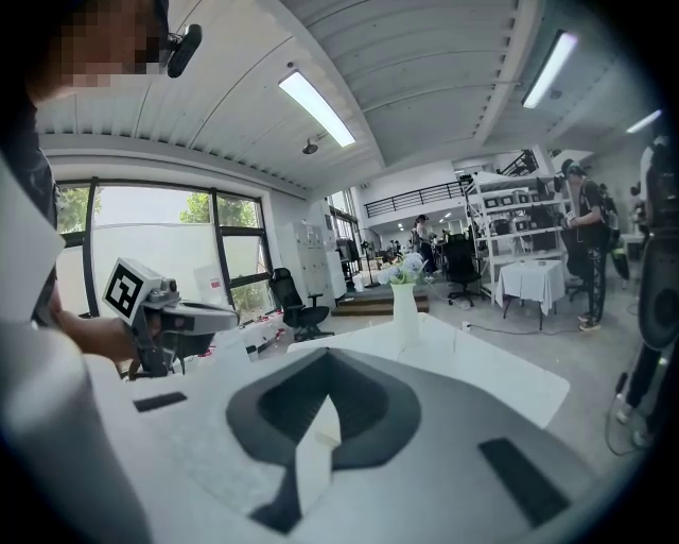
Which object lies further away from the lens, the spot at pixel (298, 152) or the spot at pixel (363, 290)?
[1] the spot at pixel (363, 290)
[2] the spot at pixel (298, 152)
[1]
Which object lies further away from the lens, the spot at pixel (344, 230) or the spot at pixel (264, 126)?
[1] the spot at pixel (264, 126)
[2] the spot at pixel (344, 230)
[2]
Which object lies further away from the lens, the spot at pixel (393, 358) or the spot at pixel (326, 334)?
[1] the spot at pixel (326, 334)
[2] the spot at pixel (393, 358)
[1]
Checking: how far is the spot at pixel (474, 264) from my camera right now?
[1] 1.2m
[2] 2.3m
[2]
Using depth, how far is the spot at pixel (474, 264) from the spot at pixel (363, 290)?
[1] 2.4m
[2] 5.1m
[3] 1.1m
[1]
